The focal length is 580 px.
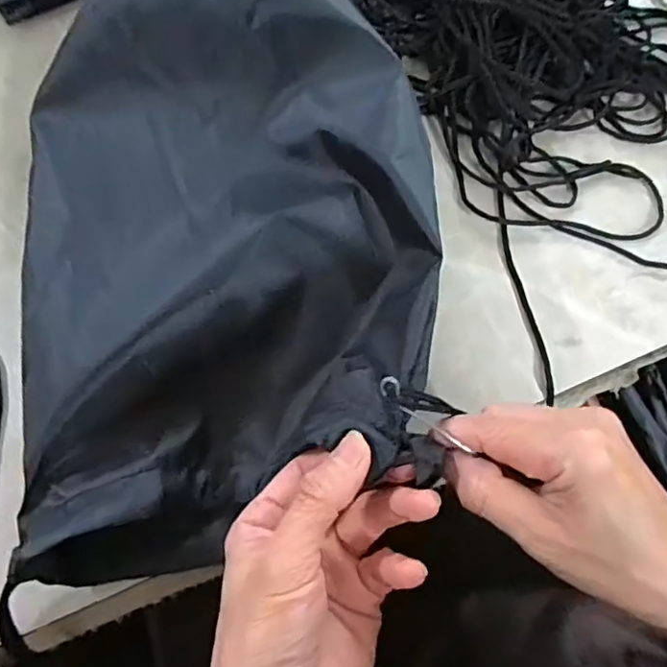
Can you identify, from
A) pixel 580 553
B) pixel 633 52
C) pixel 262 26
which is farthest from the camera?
pixel 633 52

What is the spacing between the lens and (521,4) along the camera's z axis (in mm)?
415

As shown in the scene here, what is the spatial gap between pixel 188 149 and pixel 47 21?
8.21 inches

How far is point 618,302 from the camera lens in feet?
1.23

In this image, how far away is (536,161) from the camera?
405 millimetres

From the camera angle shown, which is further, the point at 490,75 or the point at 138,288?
the point at 490,75

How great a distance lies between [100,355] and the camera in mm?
335

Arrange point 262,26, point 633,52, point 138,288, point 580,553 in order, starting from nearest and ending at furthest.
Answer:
point 580,553
point 138,288
point 262,26
point 633,52

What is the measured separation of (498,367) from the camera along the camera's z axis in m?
0.36

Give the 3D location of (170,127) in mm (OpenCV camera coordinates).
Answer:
(-106, -138, 390)

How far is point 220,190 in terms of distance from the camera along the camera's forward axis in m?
0.37

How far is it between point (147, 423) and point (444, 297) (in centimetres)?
19.5

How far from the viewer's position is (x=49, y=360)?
0.34 m

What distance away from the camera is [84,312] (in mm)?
347

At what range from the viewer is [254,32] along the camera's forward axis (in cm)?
38.7

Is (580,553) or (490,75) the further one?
(490,75)

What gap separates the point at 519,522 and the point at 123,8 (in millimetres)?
404

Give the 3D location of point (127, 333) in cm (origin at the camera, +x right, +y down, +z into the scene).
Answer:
(-11.4, -0.1, 34.0)

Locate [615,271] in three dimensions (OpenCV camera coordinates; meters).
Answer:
(0.196, -0.044, 0.381)

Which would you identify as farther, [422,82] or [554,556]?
[422,82]

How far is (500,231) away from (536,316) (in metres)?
0.07

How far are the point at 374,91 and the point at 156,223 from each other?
0.16m

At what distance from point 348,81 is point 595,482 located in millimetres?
287
